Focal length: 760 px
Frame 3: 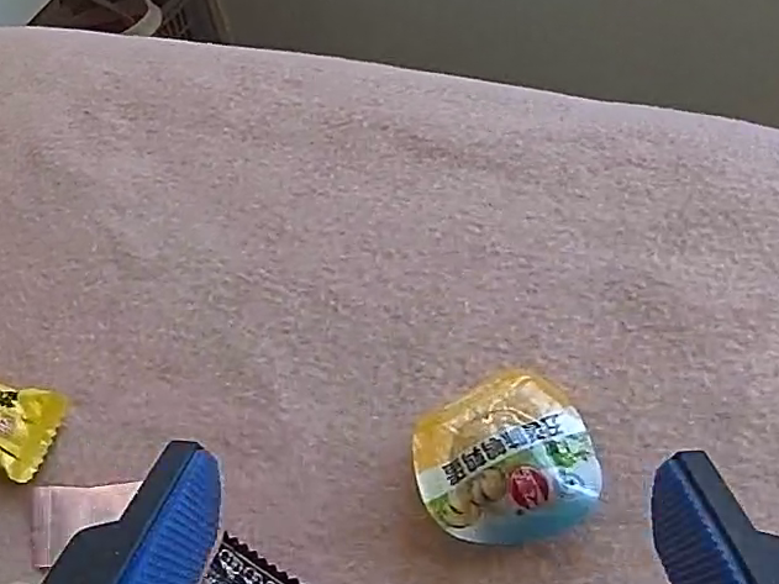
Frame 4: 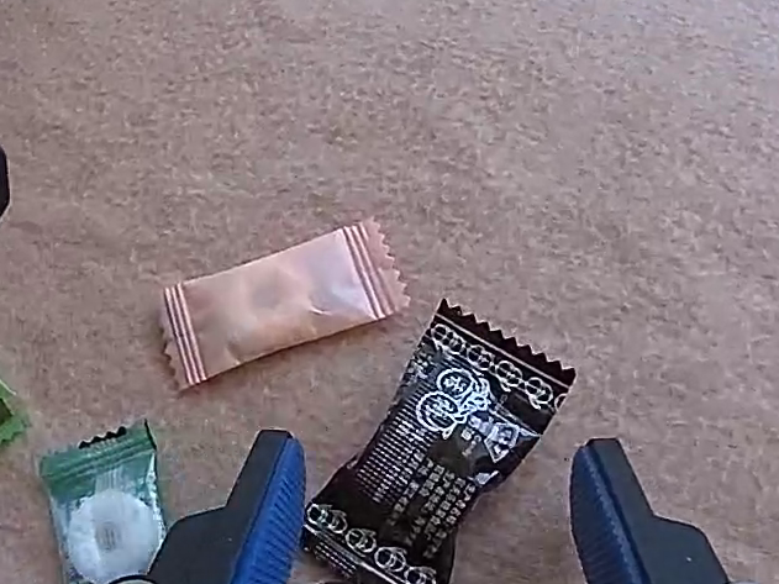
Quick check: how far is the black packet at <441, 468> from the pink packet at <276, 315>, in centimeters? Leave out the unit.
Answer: 4.5
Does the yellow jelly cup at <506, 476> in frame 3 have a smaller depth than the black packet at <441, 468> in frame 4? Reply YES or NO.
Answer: NO
